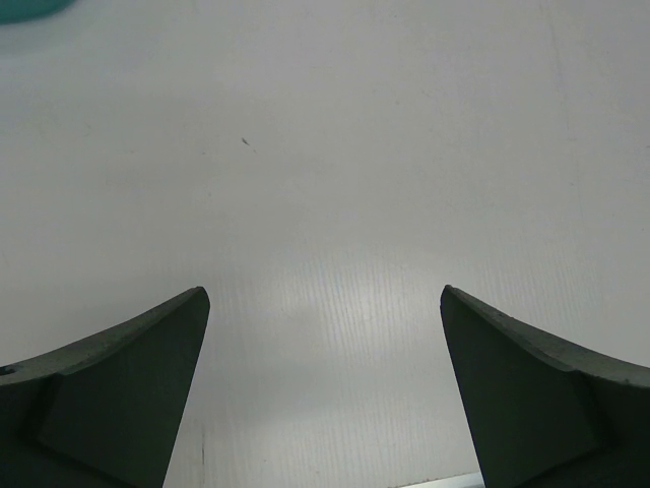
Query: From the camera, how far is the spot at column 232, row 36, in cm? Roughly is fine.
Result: 32 cm
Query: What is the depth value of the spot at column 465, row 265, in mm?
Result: 325 mm
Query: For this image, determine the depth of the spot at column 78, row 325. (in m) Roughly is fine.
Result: 0.27 m
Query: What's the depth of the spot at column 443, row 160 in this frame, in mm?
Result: 336 mm
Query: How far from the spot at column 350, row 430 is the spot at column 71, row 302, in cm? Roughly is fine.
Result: 22 cm
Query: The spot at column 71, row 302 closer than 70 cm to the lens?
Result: yes
